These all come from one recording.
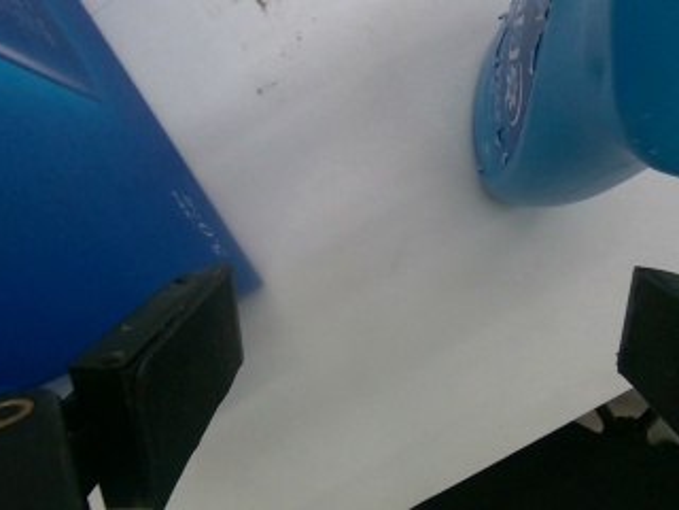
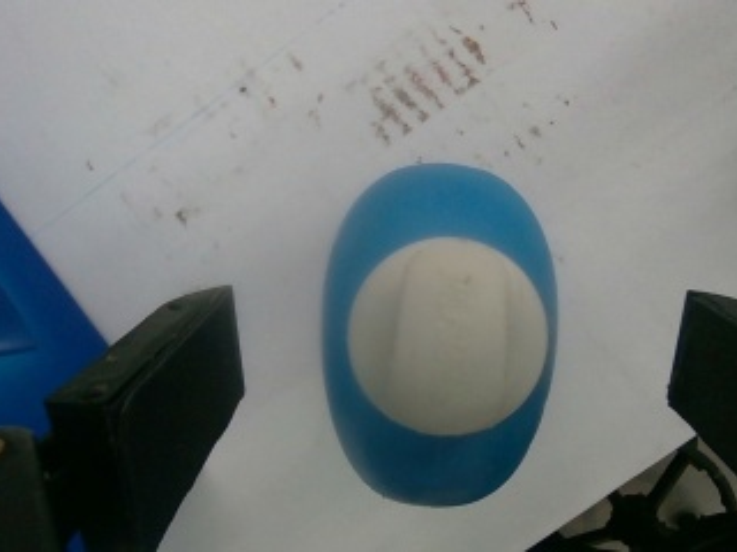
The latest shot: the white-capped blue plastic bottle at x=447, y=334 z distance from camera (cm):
7.2
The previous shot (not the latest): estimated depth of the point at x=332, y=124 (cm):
22.6
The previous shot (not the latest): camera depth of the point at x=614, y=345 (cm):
21.8
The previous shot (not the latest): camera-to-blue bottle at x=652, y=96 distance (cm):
7.1
